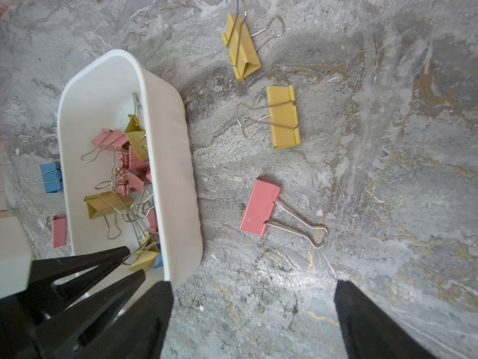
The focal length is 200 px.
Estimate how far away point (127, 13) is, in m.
0.28
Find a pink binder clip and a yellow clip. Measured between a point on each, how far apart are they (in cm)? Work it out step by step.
Pink binder clip: pixel (263, 198), depth ≈ 19.2 cm
Yellow clip: pixel (247, 64), depth ≈ 19.0 cm
Gap across the image ≈ 12.0 cm
Depth gap = 19.2 − 19.0 = 0.2 cm
Total distance = √(gap across the image² + depth gap²) = √(12.0² + 0.2²) = 12.0 cm
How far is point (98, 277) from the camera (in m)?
0.20
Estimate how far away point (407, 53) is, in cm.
15.1
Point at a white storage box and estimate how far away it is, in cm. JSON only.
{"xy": [96, 101], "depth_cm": 26.2}
